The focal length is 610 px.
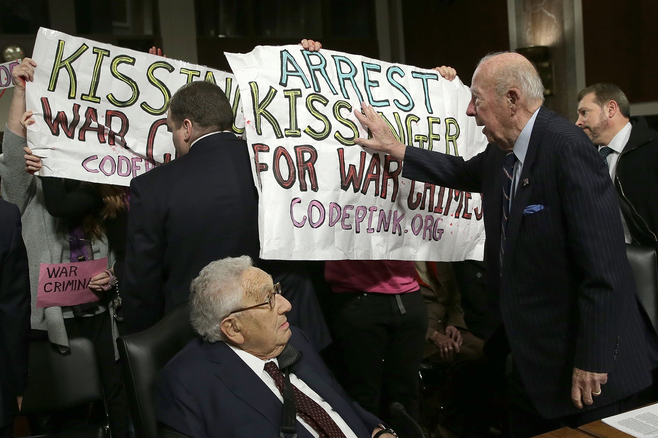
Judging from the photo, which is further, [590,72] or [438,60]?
[438,60]

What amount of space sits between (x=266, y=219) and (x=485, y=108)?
0.83 m

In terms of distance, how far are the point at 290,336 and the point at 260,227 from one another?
0.42m

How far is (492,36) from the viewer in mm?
7031

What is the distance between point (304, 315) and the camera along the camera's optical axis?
234cm

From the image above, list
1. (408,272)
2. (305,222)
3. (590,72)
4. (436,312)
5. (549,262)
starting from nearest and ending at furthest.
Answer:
1. (549,262)
2. (305,222)
3. (408,272)
4. (436,312)
5. (590,72)

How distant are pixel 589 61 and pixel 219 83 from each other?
15.3ft

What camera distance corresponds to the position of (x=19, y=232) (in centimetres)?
201

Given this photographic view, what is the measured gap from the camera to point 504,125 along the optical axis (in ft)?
6.31

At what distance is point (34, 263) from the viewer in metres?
2.56

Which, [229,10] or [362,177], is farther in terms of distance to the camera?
[229,10]

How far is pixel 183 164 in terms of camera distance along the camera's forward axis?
216cm

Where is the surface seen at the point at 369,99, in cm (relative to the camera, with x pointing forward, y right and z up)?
(250, 16, 49)

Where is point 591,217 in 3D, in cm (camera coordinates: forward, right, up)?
(168, 73, 0)

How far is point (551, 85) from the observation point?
20.7 feet

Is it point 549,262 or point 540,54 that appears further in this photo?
point 540,54

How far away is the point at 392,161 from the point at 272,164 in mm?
547

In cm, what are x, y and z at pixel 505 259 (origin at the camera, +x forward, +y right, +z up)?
(190, 55, -13)

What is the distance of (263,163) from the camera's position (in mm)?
2172

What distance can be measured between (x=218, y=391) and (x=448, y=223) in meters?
1.35

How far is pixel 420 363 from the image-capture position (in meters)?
2.98

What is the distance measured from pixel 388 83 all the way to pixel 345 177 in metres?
0.53

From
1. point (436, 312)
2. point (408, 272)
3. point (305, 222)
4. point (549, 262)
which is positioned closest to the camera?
point (549, 262)
